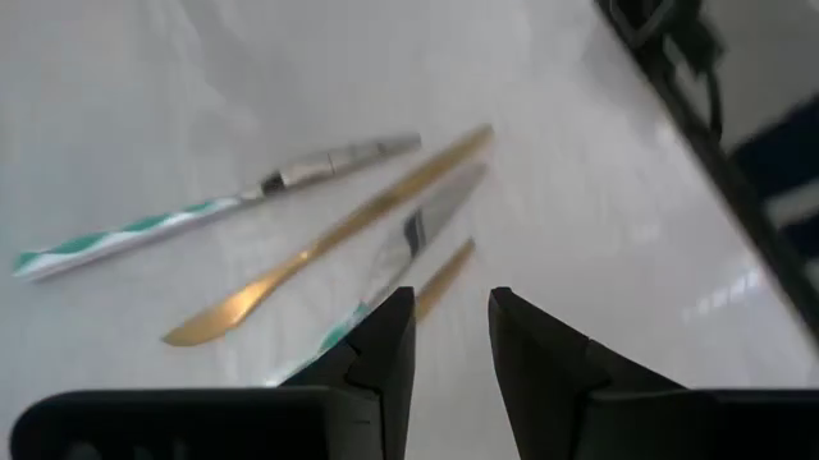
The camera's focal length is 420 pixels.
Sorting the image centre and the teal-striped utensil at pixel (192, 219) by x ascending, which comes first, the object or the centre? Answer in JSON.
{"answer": "the object"}

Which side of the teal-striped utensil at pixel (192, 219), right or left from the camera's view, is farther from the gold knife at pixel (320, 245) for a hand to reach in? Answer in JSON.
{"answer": "left"}

